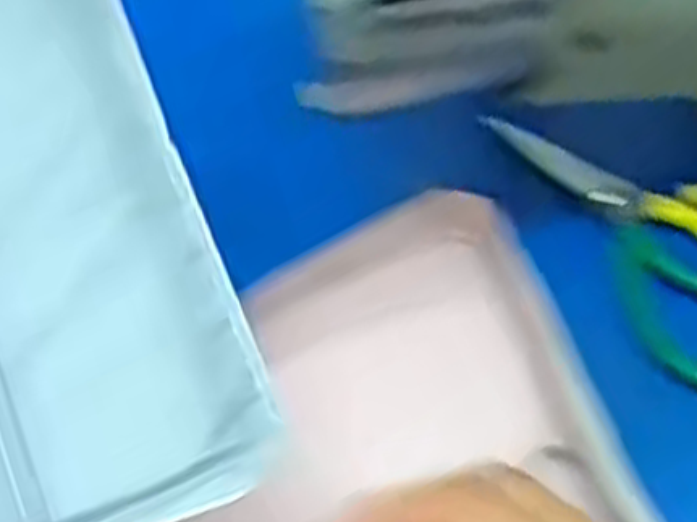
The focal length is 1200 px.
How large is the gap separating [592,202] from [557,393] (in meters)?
0.109

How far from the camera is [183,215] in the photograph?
1.247 feet

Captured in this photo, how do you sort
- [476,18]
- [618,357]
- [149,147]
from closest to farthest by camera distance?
1. [149,147]
2. [476,18]
3. [618,357]

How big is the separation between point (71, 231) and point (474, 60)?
179 mm

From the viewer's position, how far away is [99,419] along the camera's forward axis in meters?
0.345

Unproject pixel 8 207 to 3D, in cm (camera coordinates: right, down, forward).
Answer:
(-10.0, -1.6, 36.0)

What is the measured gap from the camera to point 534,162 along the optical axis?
22.74 inches

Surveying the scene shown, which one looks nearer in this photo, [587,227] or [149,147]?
[149,147]

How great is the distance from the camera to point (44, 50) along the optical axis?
0.385 meters

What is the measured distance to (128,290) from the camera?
36.4 centimetres

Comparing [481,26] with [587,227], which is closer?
[481,26]

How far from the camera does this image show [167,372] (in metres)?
0.358

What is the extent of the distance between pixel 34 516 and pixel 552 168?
0.327m

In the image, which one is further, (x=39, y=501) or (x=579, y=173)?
(x=579, y=173)

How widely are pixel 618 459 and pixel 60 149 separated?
0.843 feet

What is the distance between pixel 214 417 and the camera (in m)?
0.357

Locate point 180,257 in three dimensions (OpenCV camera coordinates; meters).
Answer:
(-0.052, -0.001, 0.375)

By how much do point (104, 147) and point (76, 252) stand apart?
0.037 m

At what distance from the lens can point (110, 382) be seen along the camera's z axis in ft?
1.151

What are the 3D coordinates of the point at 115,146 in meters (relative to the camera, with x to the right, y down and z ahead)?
(-0.073, -0.036, 0.381)

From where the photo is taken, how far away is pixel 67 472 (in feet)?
1.100

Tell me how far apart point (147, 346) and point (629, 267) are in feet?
0.861

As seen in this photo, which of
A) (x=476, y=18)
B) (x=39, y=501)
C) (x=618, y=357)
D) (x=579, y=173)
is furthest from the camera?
(x=579, y=173)
